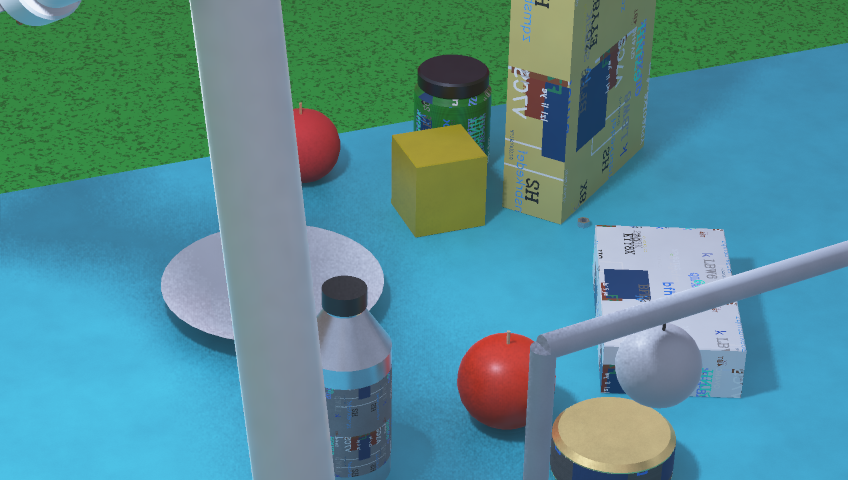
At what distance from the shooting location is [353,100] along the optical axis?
11.489 ft

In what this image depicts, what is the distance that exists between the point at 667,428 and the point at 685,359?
1.279 feet

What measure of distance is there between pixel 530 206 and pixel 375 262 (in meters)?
0.17

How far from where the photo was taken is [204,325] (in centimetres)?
143.2

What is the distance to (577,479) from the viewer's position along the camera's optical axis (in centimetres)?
127.9

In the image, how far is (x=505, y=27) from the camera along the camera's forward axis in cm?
378.8

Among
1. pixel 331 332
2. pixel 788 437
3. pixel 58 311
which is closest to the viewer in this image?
pixel 331 332

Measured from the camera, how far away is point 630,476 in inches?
49.87

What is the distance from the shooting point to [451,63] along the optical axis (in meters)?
1.65

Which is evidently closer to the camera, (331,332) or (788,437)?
(331,332)

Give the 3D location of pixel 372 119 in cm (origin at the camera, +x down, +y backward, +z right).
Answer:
(-21.8, -343.8, -9.3)

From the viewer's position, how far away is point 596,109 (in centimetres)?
160.0

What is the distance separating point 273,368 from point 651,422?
43.9 cm

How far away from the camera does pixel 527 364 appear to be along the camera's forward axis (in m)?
1.32

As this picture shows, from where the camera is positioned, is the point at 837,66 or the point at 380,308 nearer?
the point at 380,308

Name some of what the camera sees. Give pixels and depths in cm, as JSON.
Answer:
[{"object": "ball", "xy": [659, 366], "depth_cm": 91.6}, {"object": "box", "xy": [438, 180], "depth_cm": 155.9}]

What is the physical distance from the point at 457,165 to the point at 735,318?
28.1 centimetres

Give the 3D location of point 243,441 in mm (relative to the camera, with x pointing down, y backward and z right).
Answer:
(142, -1338, -127)
